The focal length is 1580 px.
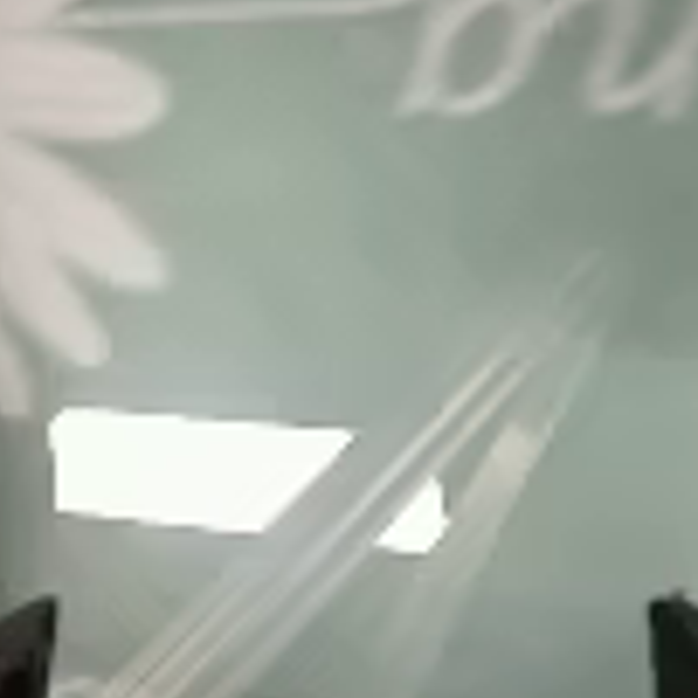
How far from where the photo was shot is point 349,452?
0.221 meters

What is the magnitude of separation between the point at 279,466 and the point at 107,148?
0.052 meters

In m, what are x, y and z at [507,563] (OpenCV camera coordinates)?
(0.022, 0.029, 0.217)

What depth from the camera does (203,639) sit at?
0.256 meters

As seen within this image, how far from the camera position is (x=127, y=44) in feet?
0.674

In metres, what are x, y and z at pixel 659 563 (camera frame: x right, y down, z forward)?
(0.040, 0.028, 0.205)

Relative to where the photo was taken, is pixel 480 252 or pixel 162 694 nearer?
pixel 480 252

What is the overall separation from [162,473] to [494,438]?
5.9 cm

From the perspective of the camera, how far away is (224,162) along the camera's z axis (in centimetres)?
20.7

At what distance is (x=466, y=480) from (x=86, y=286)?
0.206 feet

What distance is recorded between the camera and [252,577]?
0.798 feet

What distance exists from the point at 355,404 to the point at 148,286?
0.035 meters

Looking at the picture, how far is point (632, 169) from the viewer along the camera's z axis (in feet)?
0.589

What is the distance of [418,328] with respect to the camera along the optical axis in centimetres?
20.5

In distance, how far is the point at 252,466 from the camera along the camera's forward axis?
232 millimetres

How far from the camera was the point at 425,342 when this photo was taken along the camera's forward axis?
20.6 cm

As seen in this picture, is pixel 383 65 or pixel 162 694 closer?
pixel 383 65

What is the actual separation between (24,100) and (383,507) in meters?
0.076

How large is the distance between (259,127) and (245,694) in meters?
0.102

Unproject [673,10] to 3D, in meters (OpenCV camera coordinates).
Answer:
(0.035, -0.036, 0.169)
